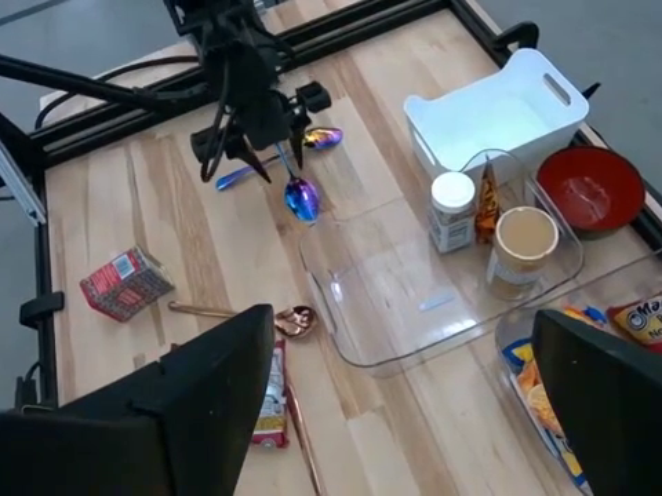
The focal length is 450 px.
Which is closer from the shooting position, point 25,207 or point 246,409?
point 246,409

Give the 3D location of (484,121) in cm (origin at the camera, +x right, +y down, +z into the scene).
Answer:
(21.2, -17.4, 60.5)

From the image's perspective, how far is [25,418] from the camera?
41mm

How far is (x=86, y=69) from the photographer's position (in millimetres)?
2265

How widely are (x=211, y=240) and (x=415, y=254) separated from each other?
0.279 m

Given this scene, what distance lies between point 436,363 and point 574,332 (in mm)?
427

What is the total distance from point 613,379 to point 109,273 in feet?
1.879

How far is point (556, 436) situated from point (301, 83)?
24.29 inches

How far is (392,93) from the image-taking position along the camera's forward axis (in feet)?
2.274

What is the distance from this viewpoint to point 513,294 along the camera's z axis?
0.474 meters

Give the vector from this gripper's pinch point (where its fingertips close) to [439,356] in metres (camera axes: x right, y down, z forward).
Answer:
(0.103, 0.102, 0.388)

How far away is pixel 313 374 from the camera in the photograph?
20.30 inches

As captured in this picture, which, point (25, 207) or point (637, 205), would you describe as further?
point (25, 207)

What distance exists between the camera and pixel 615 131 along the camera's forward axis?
5.147 ft

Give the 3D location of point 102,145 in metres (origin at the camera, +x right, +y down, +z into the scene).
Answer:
(-0.371, -0.168, 0.761)

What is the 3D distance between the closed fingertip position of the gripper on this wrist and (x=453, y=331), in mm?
422

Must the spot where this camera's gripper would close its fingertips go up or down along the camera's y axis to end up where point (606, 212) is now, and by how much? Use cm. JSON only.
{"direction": "up", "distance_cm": 5.9}

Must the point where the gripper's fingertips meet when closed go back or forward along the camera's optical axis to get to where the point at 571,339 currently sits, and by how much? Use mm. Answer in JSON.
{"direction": "back", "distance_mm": 22}

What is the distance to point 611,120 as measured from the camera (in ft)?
5.235

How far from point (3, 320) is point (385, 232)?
5.526 feet

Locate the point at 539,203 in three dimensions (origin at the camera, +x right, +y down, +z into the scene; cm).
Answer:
(23.0, -4.9, 47.8)

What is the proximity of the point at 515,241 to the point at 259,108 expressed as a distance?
0.303 m

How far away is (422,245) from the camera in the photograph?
1.843 feet

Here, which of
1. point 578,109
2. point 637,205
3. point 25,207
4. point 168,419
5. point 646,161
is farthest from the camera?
point 646,161

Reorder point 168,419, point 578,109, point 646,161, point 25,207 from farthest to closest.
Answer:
point 646,161, point 25,207, point 578,109, point 168,419

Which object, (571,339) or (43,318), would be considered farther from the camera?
(43,318)

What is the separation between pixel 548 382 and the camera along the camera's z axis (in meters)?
0.096
